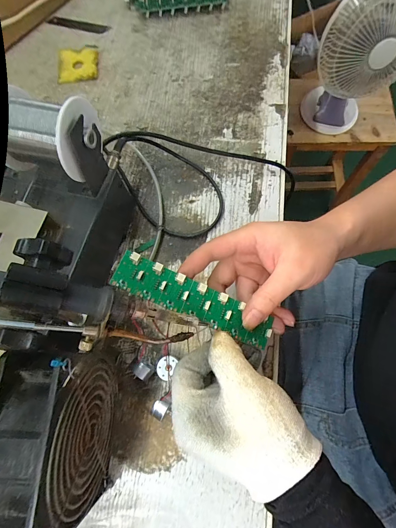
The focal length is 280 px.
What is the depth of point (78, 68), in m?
0.410
